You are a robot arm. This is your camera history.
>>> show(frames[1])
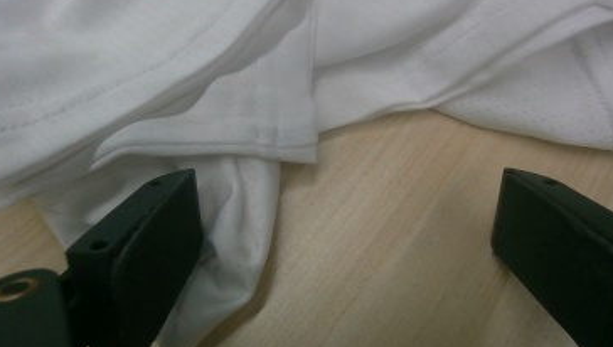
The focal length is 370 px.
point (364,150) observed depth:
11.9 cm
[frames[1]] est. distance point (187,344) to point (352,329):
4.1 cm
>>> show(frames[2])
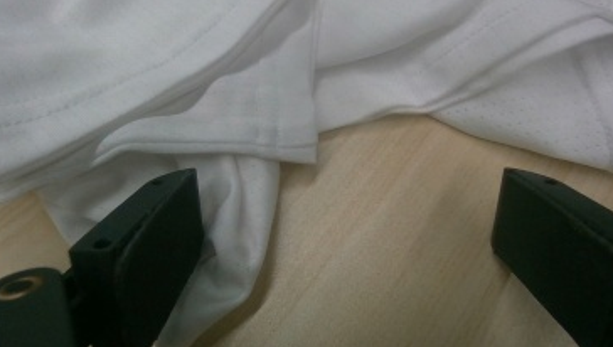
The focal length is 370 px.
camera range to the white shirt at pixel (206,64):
10.6 cm
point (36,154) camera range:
9.5 cm
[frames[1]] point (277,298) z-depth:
9.8 cm
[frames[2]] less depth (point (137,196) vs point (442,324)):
Point (137,196)
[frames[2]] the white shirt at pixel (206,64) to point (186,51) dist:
1.1 cm
